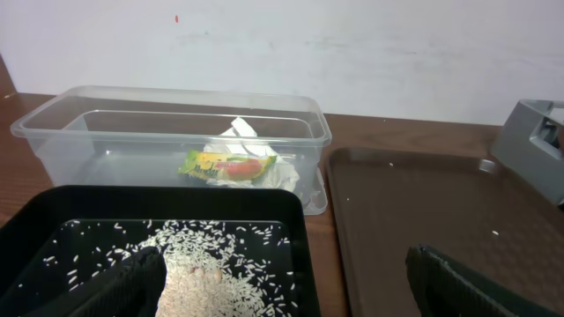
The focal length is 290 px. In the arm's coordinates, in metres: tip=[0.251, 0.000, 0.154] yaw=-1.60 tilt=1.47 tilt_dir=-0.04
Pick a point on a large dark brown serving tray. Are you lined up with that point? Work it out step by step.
Large dark brown serving tray: pixel (423, 202)
Where the gripper would land if lowered straight down: below the picture
Error right in the picture: about 0.205 m
Error up in the picture: about 0.235 m
Picture right, in the arm's axes = (cos(yaw), sin(yaw)) = (cos(-1.60), sin(-1.60)) = (-0.029, -1.000)
Picture up, in the arm's axes = (-sin(yaw), cos(yaw)) = (1.000, -0.029)
Move = error right * picture right + error up * picture up = 0.205 * (-0.029, -1.000) + 0.235 * (1.000, -0.029) = (0.229, -0.212) m
Goal = tip + move = (0.251, 0.000) + (0.229, -0.212) = (0.480, -0.212) m
Distance to move = sqrt(0.229^2 + (-0.212)^2) = 0.312 m
Lined up (within 0.02 m)? 0.312 >= 0.02, so no
